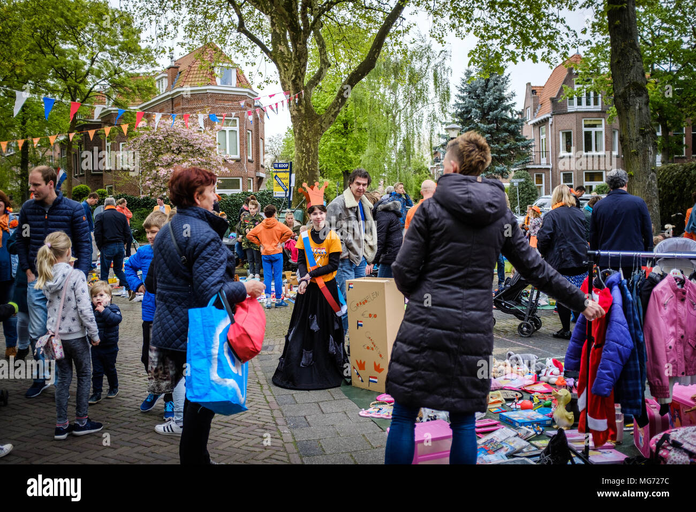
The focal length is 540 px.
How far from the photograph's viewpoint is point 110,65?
2734cm

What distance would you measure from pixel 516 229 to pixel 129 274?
3.77 metres

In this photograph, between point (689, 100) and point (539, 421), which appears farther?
point (689, 100)

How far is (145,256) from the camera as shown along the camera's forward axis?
5.22 meters

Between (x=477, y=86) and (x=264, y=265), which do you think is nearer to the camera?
(x=264, y=265)

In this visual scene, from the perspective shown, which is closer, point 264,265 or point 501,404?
point 501,404

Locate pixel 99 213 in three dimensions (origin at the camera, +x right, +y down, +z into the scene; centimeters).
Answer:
(-562, -96, 1216)

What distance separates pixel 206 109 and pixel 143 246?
13940 millimetres

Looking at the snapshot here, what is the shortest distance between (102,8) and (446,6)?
16.5m

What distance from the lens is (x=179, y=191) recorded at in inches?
124

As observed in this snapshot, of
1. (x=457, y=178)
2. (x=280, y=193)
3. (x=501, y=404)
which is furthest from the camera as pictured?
(x=280, y=193)

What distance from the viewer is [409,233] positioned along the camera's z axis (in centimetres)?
276

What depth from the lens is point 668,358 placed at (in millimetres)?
3559

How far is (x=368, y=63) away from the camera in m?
16.2

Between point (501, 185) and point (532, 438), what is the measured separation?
2322 mm

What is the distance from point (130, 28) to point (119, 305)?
1293 centimetres

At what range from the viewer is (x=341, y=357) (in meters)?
5.76

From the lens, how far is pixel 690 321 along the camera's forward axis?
3.57m

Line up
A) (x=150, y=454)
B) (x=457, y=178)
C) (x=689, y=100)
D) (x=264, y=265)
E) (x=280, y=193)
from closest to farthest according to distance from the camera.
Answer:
(x=457, y=178) < (x=150, y=454) < (x=264, y=265) < (x=280, y=193) < (x=689, y=100)

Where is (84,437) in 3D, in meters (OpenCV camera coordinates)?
(-2.09, 1.44, 4.25)

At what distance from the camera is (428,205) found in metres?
2.72

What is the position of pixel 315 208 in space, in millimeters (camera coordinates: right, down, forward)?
(-353, -508, 5750)

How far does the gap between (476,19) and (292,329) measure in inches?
506
